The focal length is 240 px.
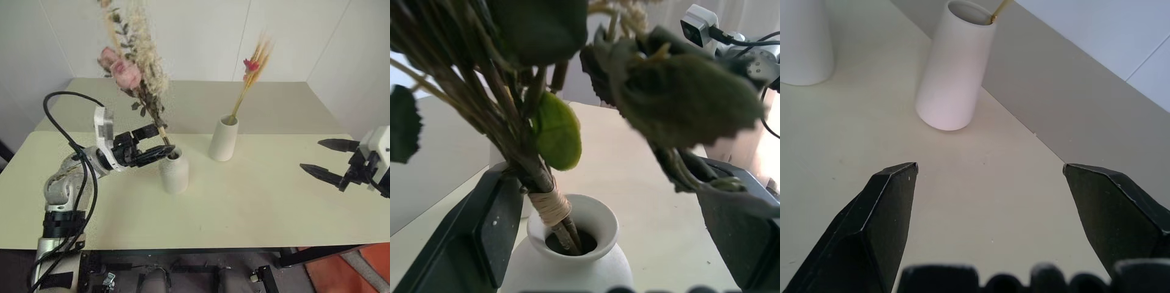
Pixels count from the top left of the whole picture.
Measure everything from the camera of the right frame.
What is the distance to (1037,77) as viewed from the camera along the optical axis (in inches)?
21.01

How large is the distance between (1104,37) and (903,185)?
69.9cm

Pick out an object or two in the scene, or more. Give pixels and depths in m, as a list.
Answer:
- tall vase (954, 67): 0.263 m

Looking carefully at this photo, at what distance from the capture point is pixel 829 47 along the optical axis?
292mm

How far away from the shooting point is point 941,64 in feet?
0.883

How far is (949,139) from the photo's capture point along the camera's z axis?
0.333 metres

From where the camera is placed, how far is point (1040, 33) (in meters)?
0.713

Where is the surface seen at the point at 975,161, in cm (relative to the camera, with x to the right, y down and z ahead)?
(0.5, 2.0, 32.4)

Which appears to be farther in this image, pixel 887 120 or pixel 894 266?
pixel 887 120

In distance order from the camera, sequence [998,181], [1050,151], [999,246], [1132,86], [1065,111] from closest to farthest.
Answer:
[999,246]
[998,181]
[1050,151]
[1065,111]
[1132,86]

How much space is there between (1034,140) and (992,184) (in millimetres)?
131

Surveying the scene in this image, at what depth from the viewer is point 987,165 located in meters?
0.326

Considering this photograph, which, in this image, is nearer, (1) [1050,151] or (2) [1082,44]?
(1) [1050,151]

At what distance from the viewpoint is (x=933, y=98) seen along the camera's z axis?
11.70 inches

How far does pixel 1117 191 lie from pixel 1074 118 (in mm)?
447

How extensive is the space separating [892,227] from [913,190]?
0.026 m

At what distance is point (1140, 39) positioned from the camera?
56.1cm

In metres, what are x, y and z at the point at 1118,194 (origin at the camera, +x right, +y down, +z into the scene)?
(0.043, 0.014, 0.070)
